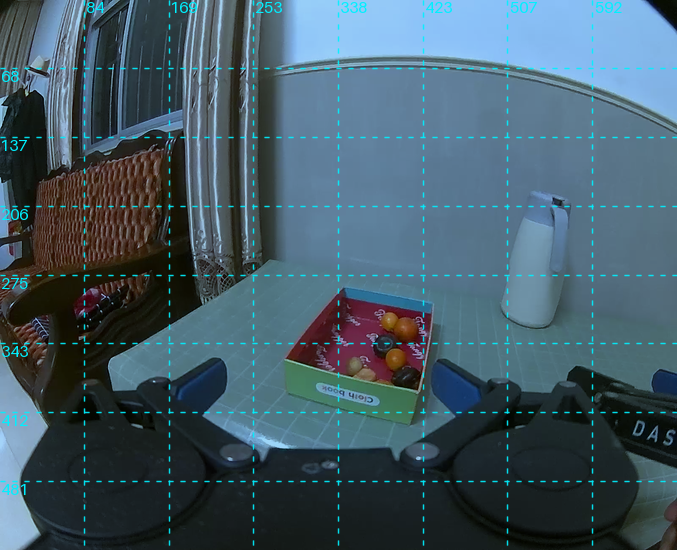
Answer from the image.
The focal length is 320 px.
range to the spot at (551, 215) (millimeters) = 462
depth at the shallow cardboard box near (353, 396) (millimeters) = 350
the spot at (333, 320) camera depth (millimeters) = 536
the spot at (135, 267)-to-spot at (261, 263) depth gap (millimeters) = 180
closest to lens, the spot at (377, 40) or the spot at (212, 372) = spot at (212, 372)
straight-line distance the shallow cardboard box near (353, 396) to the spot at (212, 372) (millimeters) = 263
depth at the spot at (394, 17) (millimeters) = 561
